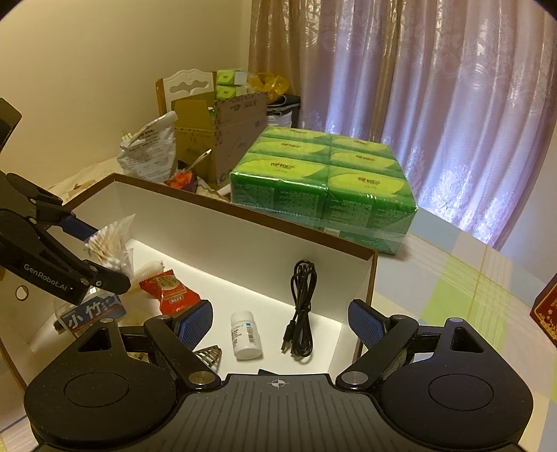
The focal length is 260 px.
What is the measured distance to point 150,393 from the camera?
0.05m

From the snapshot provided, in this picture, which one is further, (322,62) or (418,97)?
(322,62)

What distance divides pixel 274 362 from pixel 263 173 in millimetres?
241

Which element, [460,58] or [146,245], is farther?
[460,58]

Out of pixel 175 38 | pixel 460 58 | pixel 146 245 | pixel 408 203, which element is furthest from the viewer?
pixel 175 38

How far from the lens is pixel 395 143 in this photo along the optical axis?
3.986 feet

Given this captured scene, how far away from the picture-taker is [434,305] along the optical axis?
0.31 m

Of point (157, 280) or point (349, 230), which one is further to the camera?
point (349, 230)

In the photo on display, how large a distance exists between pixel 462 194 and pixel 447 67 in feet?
2.16

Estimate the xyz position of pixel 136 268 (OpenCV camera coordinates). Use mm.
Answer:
(-198, 39, 325)

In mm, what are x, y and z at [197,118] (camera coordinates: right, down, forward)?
(-328, -502, 947)

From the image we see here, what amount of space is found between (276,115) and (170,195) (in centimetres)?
117.6

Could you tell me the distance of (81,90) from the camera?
2.969ft

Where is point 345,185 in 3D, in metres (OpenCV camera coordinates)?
(0.093, -0.076, 0.342)

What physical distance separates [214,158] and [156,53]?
887mm

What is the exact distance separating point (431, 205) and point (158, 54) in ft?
5.96

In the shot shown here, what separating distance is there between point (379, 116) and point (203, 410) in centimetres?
140.4

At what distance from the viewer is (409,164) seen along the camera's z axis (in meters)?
1.22

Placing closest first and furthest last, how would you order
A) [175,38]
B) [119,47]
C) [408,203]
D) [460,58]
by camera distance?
[408,203] < [460,58] < [119,47] < [175,38]

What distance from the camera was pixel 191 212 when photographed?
10.89 inches

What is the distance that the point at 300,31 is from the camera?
3.882 feet

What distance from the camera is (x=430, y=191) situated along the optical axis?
125.2 centimetres

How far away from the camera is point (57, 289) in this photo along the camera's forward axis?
0.12 metres
